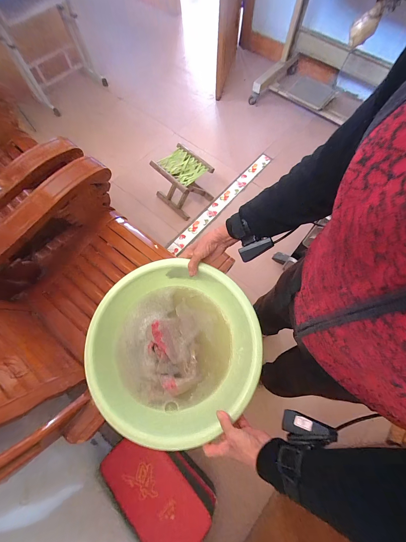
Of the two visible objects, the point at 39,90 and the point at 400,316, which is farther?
the point at 39,90

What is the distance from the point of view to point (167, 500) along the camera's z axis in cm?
73.3

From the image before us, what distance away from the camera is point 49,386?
644mm

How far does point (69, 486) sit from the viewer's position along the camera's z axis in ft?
2.263

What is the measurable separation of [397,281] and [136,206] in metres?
1.348

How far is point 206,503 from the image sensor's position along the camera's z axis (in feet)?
2.481

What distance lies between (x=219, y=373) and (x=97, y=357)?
27.6 cm

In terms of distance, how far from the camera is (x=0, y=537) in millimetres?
474

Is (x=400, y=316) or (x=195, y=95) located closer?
(x=400, y=316)

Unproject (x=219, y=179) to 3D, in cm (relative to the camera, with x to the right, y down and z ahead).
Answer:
(11.9, -66.5, 168.4)

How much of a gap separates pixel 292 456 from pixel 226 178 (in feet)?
5.551

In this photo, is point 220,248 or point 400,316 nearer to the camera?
point 400,316

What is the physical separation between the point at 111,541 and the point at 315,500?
2.469 ft

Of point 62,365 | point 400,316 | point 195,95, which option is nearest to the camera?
point 400,316

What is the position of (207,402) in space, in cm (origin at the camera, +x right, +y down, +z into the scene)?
(1.0, 29.3, 51.4)

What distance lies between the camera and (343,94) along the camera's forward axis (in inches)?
84.16

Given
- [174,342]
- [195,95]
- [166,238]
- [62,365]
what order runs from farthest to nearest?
[195,95], [166,238], [62,365], [174,342]

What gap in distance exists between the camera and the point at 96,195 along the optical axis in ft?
3.145

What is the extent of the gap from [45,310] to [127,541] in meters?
0.801

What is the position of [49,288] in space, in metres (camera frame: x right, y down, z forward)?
(-0.628, 0.072, 0.942)

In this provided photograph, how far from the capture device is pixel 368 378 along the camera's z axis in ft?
0.779

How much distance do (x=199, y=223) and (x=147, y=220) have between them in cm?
31.7

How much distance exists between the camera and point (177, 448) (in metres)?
0.422
